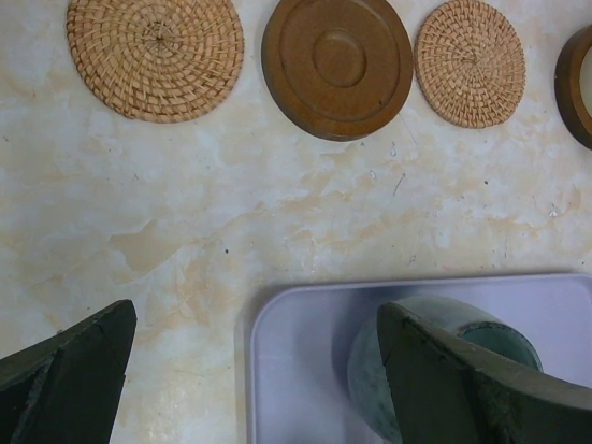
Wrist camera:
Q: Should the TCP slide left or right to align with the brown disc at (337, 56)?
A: right
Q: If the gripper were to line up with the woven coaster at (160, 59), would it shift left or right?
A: left
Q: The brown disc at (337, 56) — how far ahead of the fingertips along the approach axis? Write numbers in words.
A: eight inches
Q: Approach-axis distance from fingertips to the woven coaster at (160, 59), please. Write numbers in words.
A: seven inches
